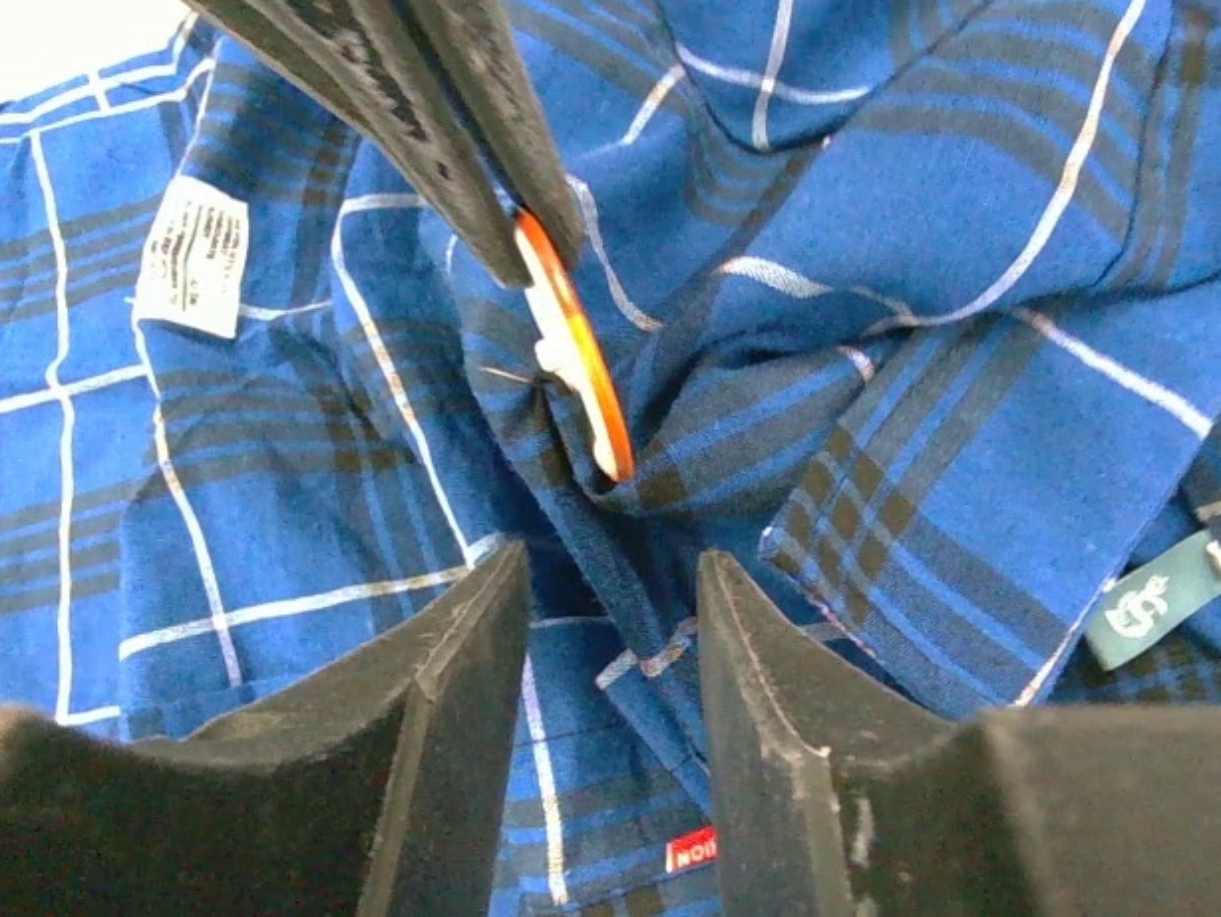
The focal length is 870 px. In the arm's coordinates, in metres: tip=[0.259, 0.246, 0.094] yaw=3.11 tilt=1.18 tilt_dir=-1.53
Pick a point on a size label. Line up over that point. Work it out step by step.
Size label: pixel (693, 850)
Where the gripper would land: (609, 571)
Gap right in the image ≈ 0.006 m
Gap up in the image ≈ -0.052 m
Image right, in the arm's axes = (cos(yaw), sin(yaw)) = (cos(3.11), sin(3.11)) = (-1.000, 0.032)
Image up, in the arm's axes = (-sin(yaw), cos(yaw)) = (-0.032, -1.000)
Move = gap right · image right + gap up · image up = 0.006 · (-1.000, 0.032) + (-0.052) · (-0.032, -1.000) = (-0.004, 0.052) m
New position = tip + move = (0.259, 0.246) + (-0.004, 0.052) = (0.255, 0.298) m
Distance to move = √((-0.004)² + 0.052²) = 0.052 m
Already lined up (within 0.02 m)? 0.052 ≥ 0.02, so no
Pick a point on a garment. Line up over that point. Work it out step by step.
Garment: pixel (987, 363)
Where the gripper would land: (609, 571)
Gap right in the image ≈ 0.069 m
Gap up in the image ≈ 0.039 m
Image right, in the arm's axes = (cos(yaw), sin(yaw)) = (cos(3.11), sin(3.11)) = (-1.000, 0.032)
Image up, in the arm's axes = (-sin(yaw), cos(yaw)) = (-0.032, -1.000)
Move = gap right · image right + gap up · image up = 0.069 · (-1.000, 0.032) + 0.039 · (-0.032, -1.000) = (-0.070, -0.037) m
New position = tip + move = (0.259, 0.246) + (-0.070, -0.037) = (0.189, 0.209) m
Distance to move = √((-0.070)² + (-0.037)²) = 0.079 m
Already lined up (within 0.02 m)? 0.079 ≥ 0.02, so no
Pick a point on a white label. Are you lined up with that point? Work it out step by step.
White label: pixel (201, 229)
Where the gripper would land: (609, 571)
Gap right in the image ≈ -0.136 m
Gap up in the image ≈ 0.115 m
Image right, in the arm's axes = (cos(yaw), sin(yaw)) = (cos(3.11), sin(3.11)) = (-1.000, 0.032)
Image up, in the arm's axes = (-sin(yaw), cos(yaw)) = (-0.032, -1.000)
Move = gap right · image right + gap up · image up = -0.136 · (-1.000, 0.032) + 0.115 · (-0.032, -1.000) = (0.132, -0.119) m
New position = tip + move = (0.259, 0.246) + (0.132, -0.119) = (0.391, 0.127) m
Distance to move = √(0.132² + (-0.119)²) = 0.178 m
Lined up (within 0.02 m)? 0.178 ≥ 0.02, so no
